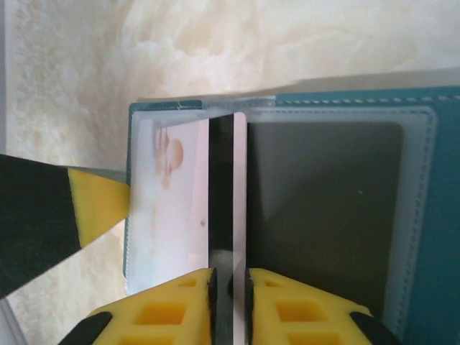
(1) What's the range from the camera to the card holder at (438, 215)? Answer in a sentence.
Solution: I'd say 6.6 cm.
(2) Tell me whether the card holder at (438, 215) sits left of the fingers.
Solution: nope
